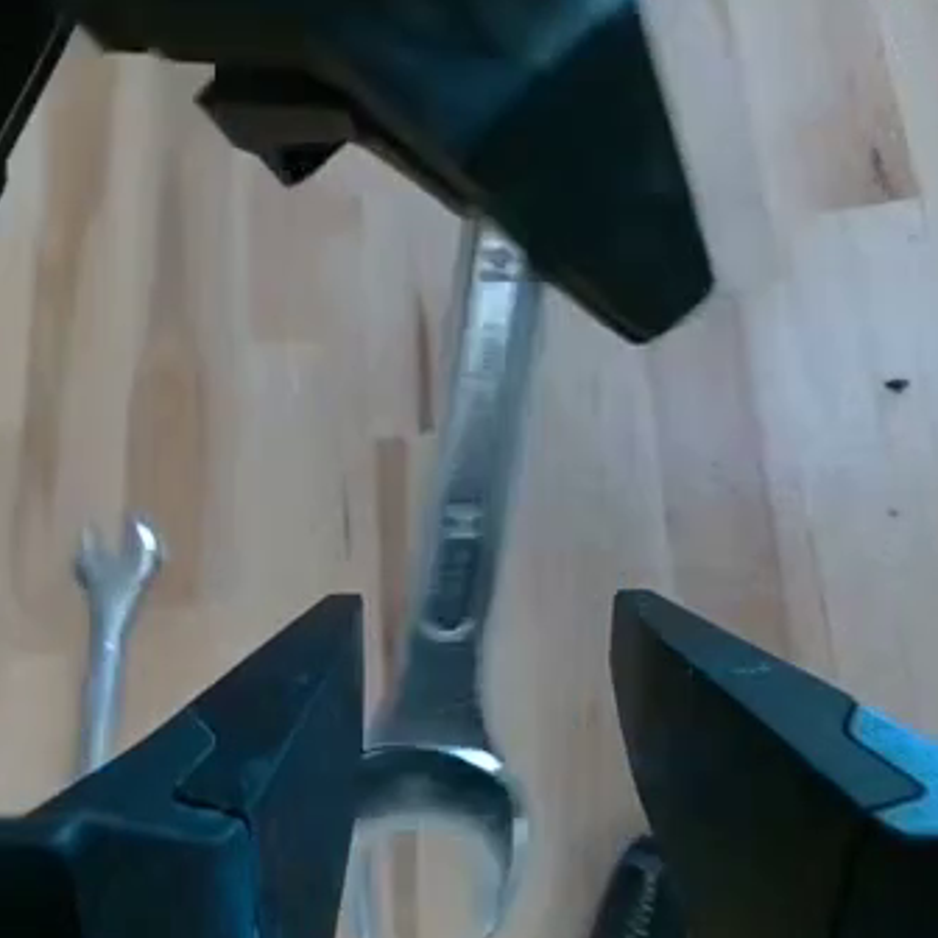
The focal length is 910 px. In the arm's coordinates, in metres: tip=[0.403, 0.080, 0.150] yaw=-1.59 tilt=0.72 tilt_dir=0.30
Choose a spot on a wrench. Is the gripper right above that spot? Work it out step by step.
Wrench: at (434, 774)
Going straight down, the gripper lands at: (509, 638)
Offset right in the picture ≈ -0.011 m
Offset up in the picture ≈ -0.017 m
Picture right, in the arm's axes = (cos(yaw), sin(yaw)) = (cos(-1.59), sin(-1.59)) = (-0.019, -1.000)
Picture up, in the arm's axes = (-sin(yaw), cos(yaw)) = (1.000, -0.019)
Move = offset right × picture right + offset up × picture up = -0.011 × (-0.019, -1.000) + (-0.017) × (1.000, -0.019) = (-0.017, 0.011) m
Target = tip + move = (0.403, 0.080) + (-0.017, 0.011) = (0.386, 0.091) m
Distance to move = √((-0.017)² + 0.011²) = 0.02025 m
Lined up (within 0.02 m)? 0.02025 ≥ 0.02, so no
